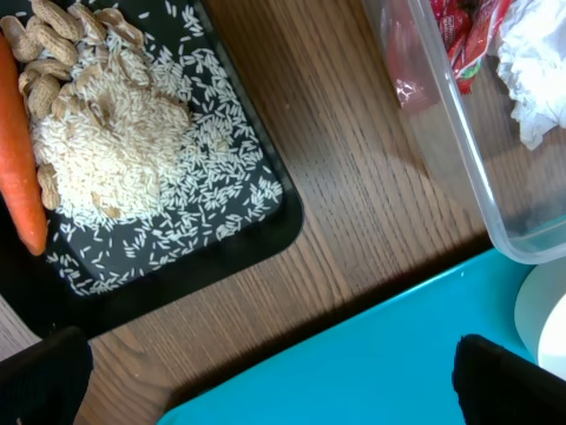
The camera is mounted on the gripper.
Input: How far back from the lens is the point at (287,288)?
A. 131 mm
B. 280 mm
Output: B
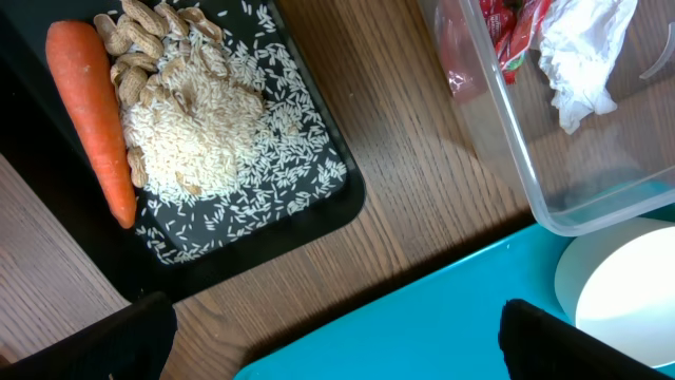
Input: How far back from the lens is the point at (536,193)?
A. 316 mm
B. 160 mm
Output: B
